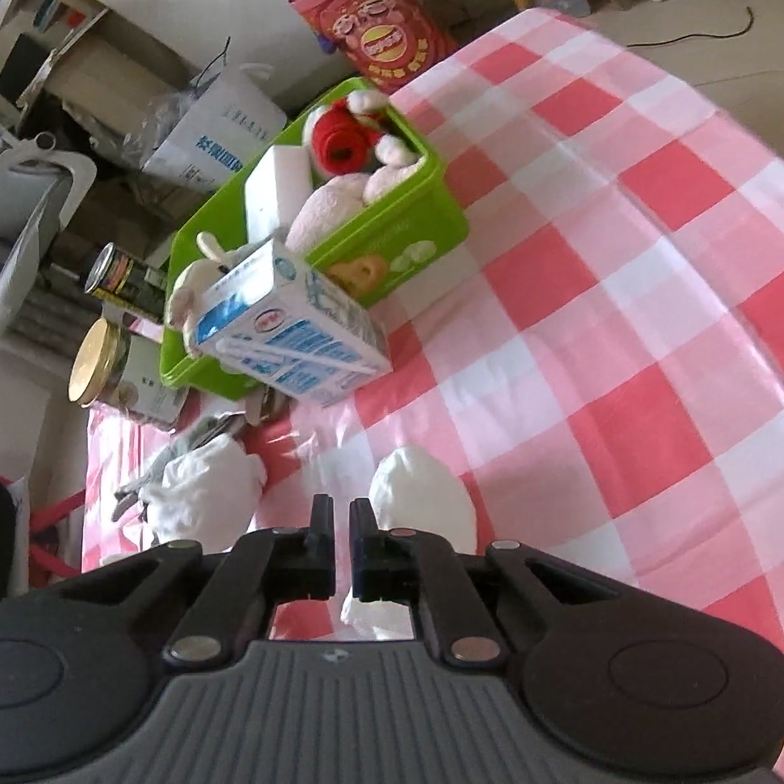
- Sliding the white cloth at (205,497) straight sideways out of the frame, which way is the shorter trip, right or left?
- left
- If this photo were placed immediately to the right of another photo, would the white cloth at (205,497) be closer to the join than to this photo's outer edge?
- yes
